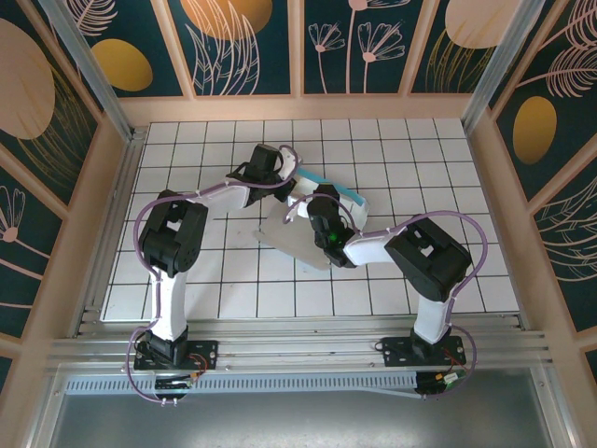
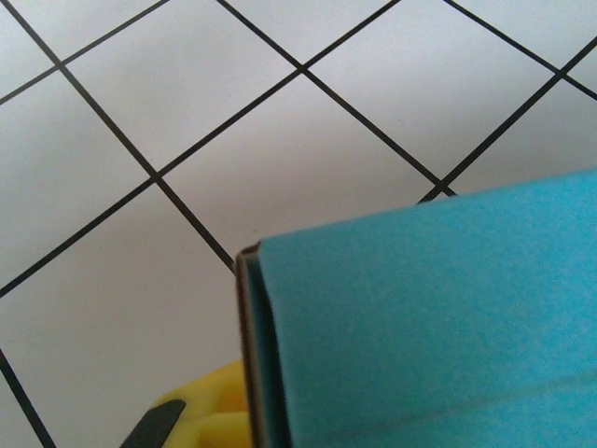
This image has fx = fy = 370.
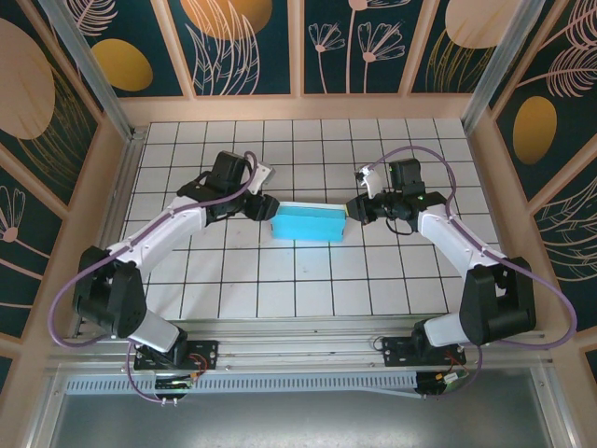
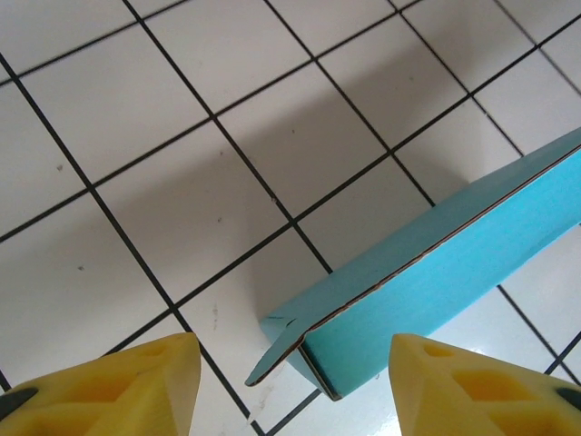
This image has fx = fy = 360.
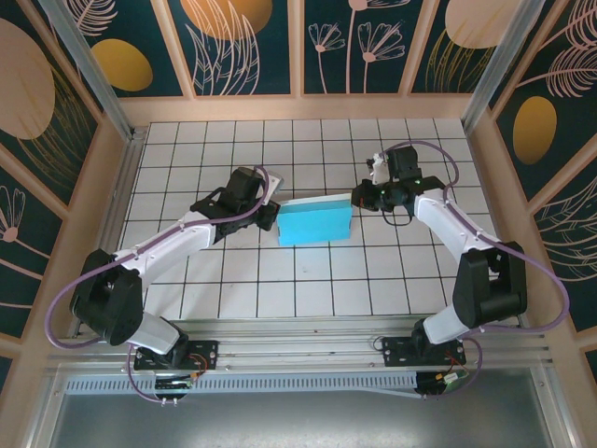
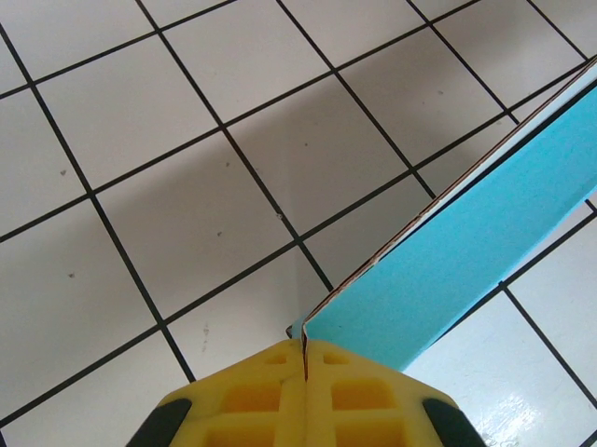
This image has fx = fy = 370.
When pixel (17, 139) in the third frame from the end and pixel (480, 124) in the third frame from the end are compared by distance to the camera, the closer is pixel (17, 139) in the third frame from the end.
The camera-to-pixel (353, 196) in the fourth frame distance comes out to 27.3 centimeters.
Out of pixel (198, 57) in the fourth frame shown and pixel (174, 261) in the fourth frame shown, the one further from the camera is pixel (198, 57) in the fourth frame shown.
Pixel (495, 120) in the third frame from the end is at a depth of 31.1 centimeters.
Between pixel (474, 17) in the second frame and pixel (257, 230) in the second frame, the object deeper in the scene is pixel (474, 17) in the second frame.
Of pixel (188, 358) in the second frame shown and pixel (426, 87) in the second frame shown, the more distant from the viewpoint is pixel (426, 87) in the second frame shown.
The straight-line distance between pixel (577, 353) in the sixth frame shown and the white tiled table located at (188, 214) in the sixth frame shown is 27.1 centimeters.
